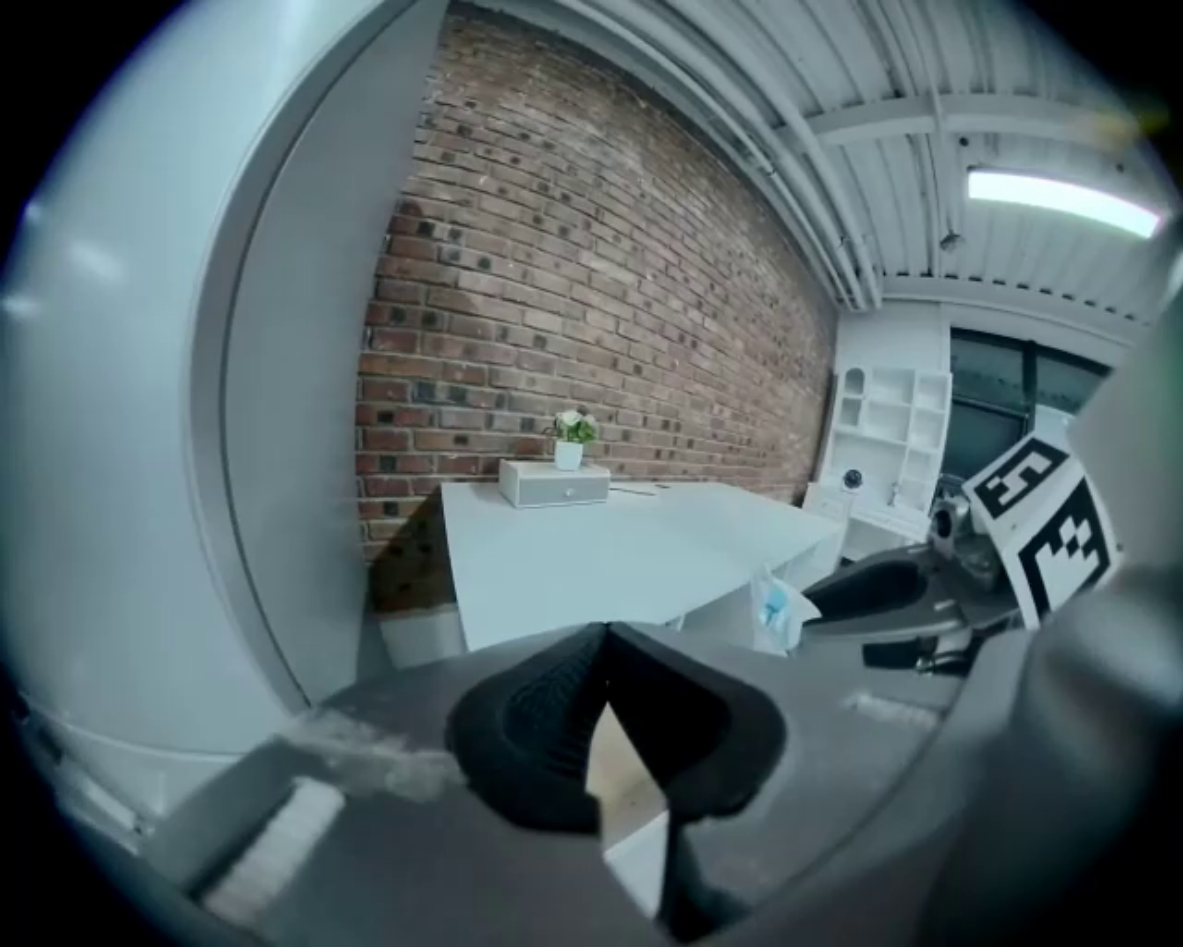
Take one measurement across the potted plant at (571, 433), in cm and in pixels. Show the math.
True span ≈ 13.4 cm
Opposite edges: (555, 460), (584, 412)
Apparent span = √((584 - 555)² + (460 - 412)²) = 56 px
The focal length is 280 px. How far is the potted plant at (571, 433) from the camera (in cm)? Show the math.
Depth = focal length × true span / apparent span = 280 × 13.4 / 56 = 67.0 cm
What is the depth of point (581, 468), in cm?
68.7
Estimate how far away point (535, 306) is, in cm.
67.0
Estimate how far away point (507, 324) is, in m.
0.647
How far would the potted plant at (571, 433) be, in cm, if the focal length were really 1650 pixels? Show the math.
Depth = focal length × true span / apparent span = 1650 × 13.4 / 56 = 394.8 cm
